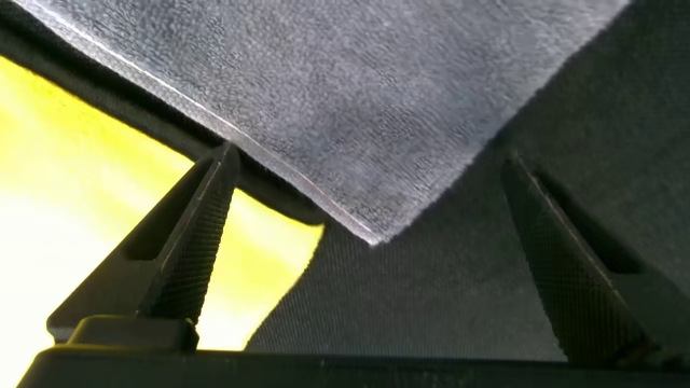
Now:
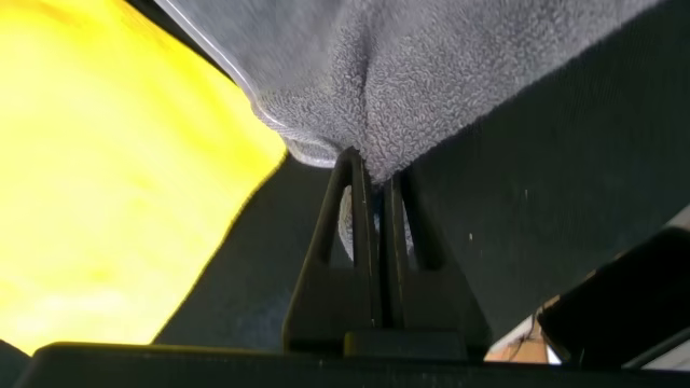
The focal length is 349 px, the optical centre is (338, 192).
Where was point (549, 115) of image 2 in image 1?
out of view
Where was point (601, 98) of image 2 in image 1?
out of view
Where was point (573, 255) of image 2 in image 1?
out of view
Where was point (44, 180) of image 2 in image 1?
out of view
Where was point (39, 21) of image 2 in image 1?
out of view
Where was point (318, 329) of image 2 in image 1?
on the gripper
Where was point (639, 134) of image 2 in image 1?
out of view
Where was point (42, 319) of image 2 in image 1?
out of view
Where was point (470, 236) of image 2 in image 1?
hidden
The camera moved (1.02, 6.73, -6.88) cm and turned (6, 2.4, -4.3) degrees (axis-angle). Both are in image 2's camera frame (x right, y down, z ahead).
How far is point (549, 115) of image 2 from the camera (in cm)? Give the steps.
Match in image 1: out of view, so can't triangulate
Depth by eye ≈ 19.2 cm
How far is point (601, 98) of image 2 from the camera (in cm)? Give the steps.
Match in image 1: out of view, so can't triangulate
Depth by eye ≈ 18.7 cm
